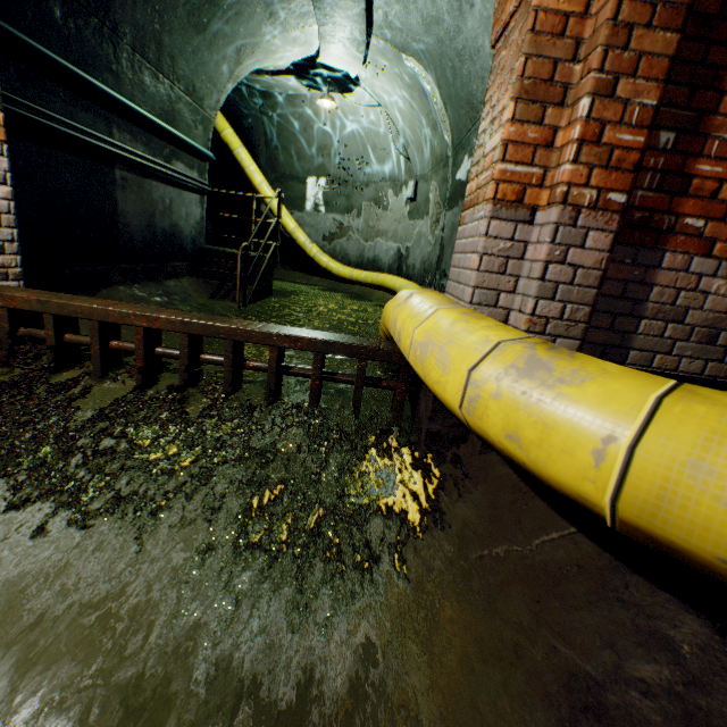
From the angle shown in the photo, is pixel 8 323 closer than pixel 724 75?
No

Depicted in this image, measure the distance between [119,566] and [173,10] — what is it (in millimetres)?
6235

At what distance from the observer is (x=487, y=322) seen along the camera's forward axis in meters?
1.49

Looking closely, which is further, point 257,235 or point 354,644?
point 257,235

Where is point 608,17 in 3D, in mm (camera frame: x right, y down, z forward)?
(1075, -1519, 1597)

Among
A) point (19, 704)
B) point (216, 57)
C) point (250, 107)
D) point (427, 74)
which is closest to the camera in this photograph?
point (19, 704)

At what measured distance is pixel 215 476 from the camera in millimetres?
2057

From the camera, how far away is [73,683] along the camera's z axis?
115 cm

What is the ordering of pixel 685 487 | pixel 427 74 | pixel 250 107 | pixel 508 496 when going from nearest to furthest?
pixel 685 487
pixel 508 496
pixel 427 74
pixel 250 107

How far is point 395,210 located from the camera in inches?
383

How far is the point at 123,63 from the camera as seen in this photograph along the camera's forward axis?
4273mm

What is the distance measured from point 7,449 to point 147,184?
4491 millimetres

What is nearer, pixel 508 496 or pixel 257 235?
pixel 508 496

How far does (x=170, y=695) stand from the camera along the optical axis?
45.3 inches

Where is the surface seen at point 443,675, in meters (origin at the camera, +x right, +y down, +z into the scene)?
(0.23, 0.91, 1.06)

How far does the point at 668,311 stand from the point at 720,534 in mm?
1773

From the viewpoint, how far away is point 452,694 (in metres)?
1.02

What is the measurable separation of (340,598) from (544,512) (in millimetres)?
923

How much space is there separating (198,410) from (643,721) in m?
2.73

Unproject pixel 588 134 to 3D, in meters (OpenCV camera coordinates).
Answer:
(1.07, -1.09, 1.73)

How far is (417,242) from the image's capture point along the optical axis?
28.8 ft

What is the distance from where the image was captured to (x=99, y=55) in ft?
12.9

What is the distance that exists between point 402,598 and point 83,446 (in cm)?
201
